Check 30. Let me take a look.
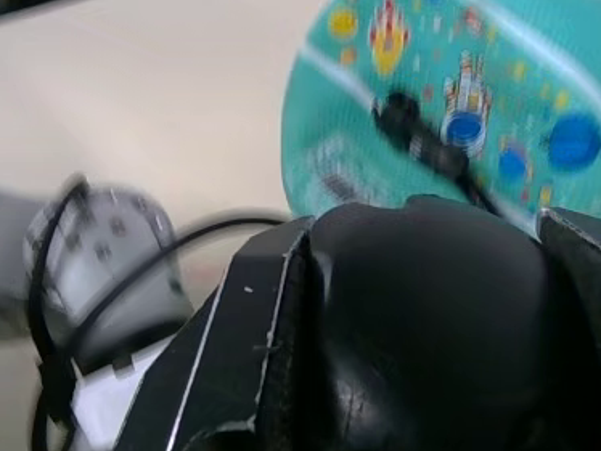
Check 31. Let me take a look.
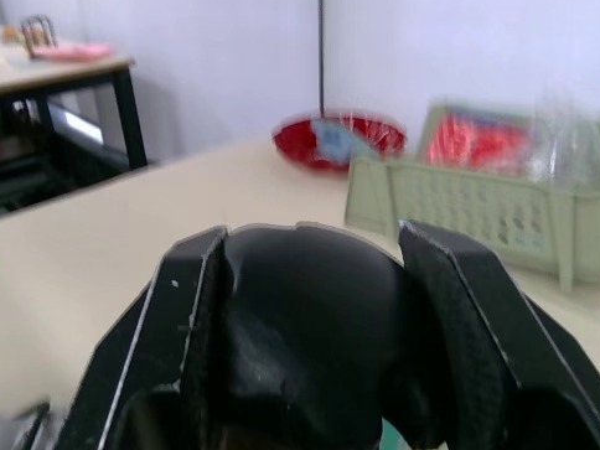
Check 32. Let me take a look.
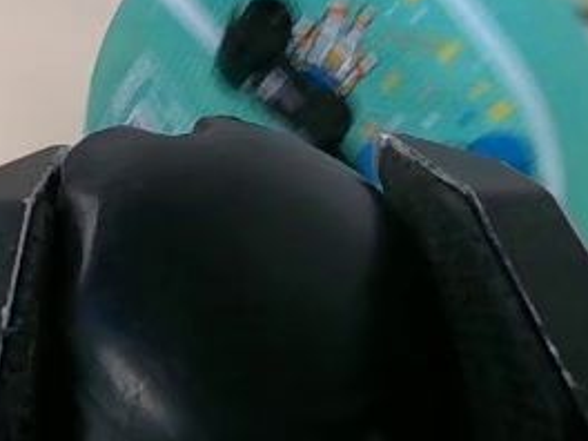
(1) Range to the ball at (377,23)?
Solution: 236 millimeters.
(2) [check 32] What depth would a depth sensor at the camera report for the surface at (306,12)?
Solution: 242 millimeters.
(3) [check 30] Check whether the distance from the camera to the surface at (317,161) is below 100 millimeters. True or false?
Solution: False.
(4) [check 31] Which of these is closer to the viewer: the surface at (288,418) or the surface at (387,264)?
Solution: The surface at (288,418).
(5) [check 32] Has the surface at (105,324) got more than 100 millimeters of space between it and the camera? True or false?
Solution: False.
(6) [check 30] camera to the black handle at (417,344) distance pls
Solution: 68 millimeters.
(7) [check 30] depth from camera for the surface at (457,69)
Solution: 235 millimeters.
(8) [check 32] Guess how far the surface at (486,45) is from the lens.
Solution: 238 millimeters.
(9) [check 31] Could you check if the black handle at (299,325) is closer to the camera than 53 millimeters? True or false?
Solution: False.
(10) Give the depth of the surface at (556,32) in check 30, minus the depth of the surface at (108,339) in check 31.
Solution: 140 millimeters.
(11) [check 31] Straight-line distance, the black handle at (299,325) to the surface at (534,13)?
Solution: 821 millimeters.
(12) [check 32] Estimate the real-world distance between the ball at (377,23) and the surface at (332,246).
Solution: 169 millimeters.
